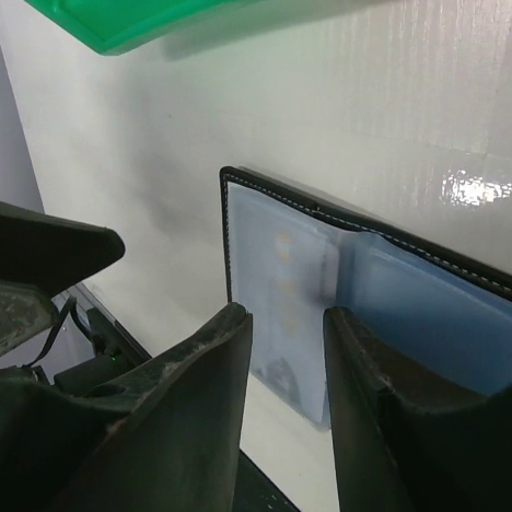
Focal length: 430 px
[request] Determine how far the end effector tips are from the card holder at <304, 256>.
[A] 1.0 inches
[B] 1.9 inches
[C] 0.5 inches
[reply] [A] 1.0 inches
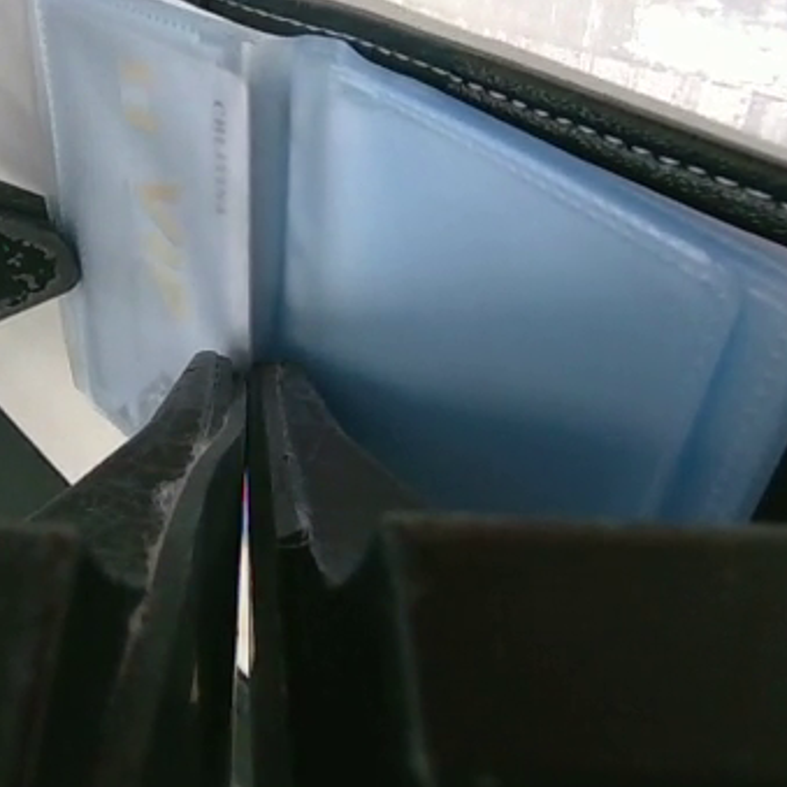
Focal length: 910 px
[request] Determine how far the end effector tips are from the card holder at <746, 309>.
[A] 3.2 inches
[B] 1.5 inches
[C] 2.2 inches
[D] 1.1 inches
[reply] [A] 3.2 inches
